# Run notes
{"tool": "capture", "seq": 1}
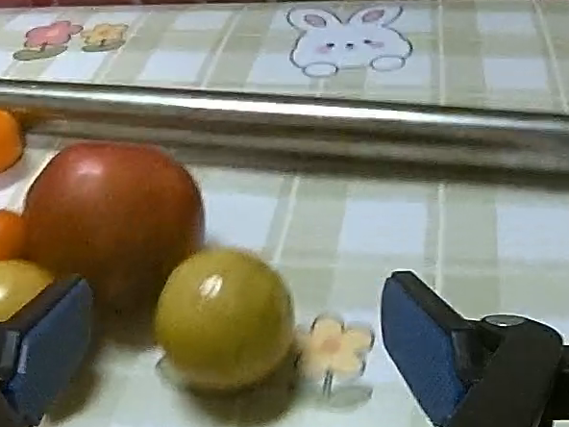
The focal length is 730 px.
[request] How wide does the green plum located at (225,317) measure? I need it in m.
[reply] 0.048m.
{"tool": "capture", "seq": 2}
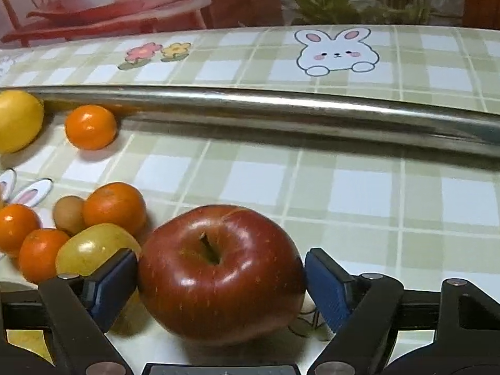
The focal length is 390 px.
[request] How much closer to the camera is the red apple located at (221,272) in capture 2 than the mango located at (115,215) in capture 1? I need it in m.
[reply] 0.136m.
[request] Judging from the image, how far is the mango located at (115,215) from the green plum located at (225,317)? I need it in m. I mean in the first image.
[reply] 0.058m.
